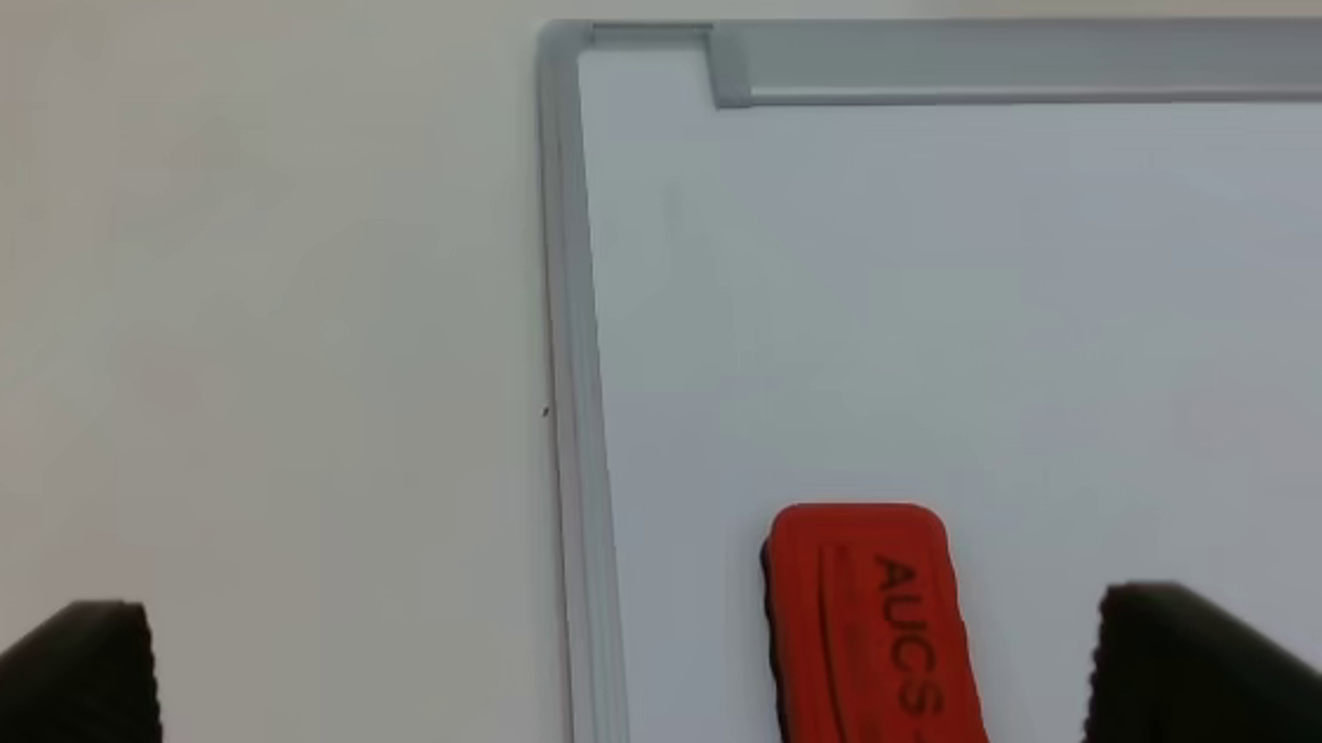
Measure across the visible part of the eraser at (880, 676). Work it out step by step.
Real size ≈ 5.7 cm
Opposite edges: (777, 689), (971, 665)
Size in the image = sqrt((971 - 777)^2 + (689 - 665)^2) = 195 px
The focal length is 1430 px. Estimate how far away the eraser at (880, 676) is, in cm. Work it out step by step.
Distance = focal length * real size / size in the image = 1430 * 5.7 / 195 = 41.8 cm
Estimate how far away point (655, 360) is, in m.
0.508
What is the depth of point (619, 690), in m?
0.431
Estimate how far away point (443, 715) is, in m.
0.425
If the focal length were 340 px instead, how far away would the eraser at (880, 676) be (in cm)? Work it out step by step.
Distance = focal length * real size / size in the image = 340 * 5.7 / 195 = 9.9 cm
